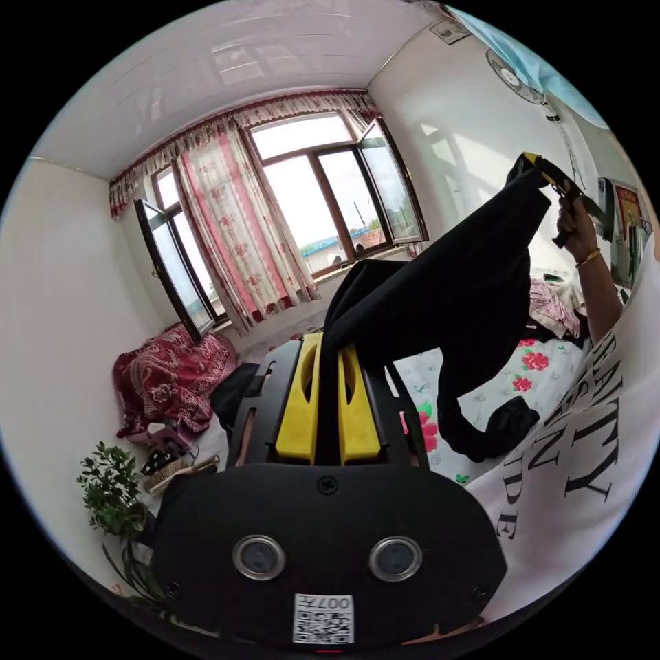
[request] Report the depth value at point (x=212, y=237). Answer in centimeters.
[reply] about 154.4 cm
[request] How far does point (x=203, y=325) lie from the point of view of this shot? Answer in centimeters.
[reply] about 178.2 cm
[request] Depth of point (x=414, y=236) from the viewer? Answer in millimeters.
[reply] about 2035 mm
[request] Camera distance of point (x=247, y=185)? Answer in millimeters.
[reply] about 1453 mm
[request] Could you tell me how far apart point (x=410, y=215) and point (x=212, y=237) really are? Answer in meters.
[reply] about 2.150 m
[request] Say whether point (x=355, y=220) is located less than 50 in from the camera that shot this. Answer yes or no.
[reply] no
